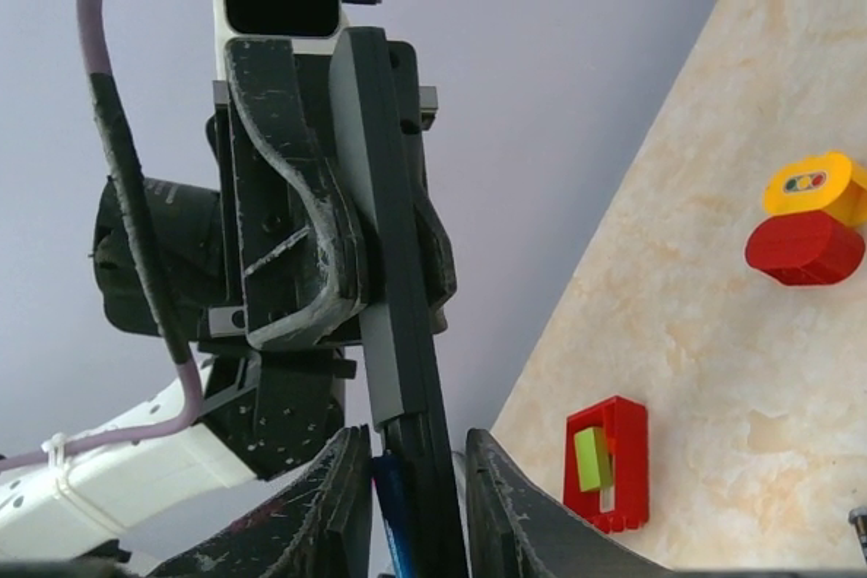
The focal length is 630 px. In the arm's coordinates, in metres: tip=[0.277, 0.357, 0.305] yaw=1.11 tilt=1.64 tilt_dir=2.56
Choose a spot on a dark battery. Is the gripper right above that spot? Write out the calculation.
Dark battery: pixel (861, 518)
Where the gripper would land: right of the image
Error right in the image ≈ -0.032 m
Error up in the image ≈ 0.088 m
Image right, in the arm's axes = (cos(yaw), sin(yaw)) = (cos(1.11), sin(1.11)) = (0.445, 0.896)
Image up, in the arm's axes = (-sin(yaw), cos(yaw)) = (-0.896, 0.445)
Move = error right · image right + error up · image up = -0.032 · (0.445, 0.896) + 0.088 · (-0.896, 0.445) = (-0.093, 0.010) m
New position = tip + move = (0.277, 0.357) + (-0.093, 0.010) = (0.184, 0.367) m
Distance to move = √((-0.093)² + 0.010²) = 0.094 m
Lined up (within 0.02 m)? 0.094 ≥ 0.02, so no
